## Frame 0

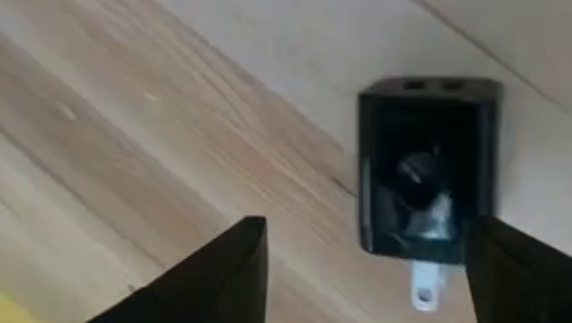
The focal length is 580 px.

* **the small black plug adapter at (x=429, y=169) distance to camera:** 125 mm
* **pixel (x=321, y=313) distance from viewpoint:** 183 mm
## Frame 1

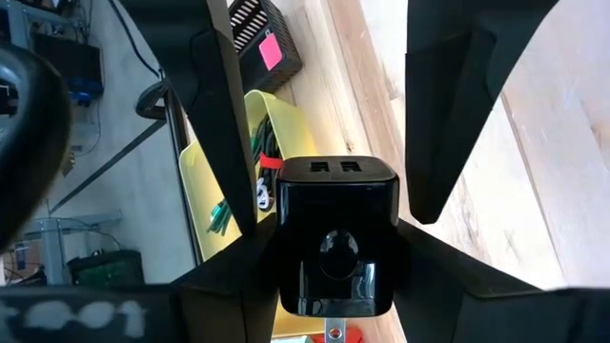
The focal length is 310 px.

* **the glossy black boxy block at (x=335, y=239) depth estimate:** 72 mm
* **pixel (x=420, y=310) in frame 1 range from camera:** 74 mm
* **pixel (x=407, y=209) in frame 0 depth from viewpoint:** 129 mm
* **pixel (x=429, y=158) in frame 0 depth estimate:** 124 mm
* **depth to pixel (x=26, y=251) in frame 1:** 2311 mm
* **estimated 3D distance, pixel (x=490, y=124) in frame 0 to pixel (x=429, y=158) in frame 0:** 15 mm
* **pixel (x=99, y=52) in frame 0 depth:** 190 mm
